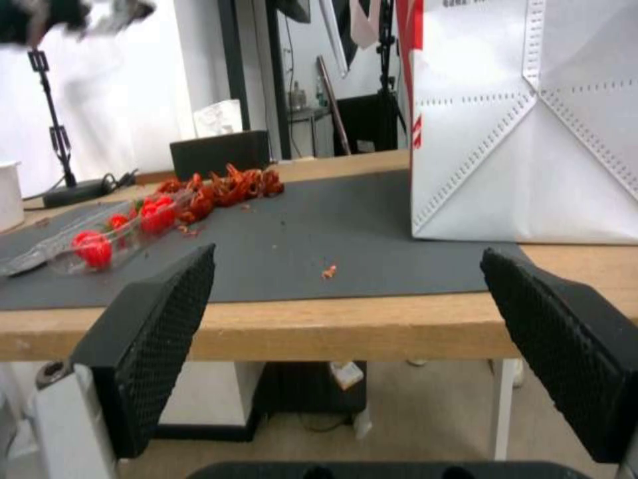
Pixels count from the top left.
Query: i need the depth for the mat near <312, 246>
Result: 0.336 m.
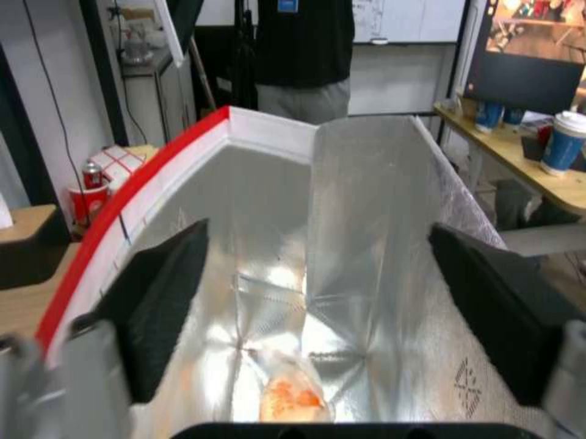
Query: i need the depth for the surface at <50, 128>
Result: 0.863 m.
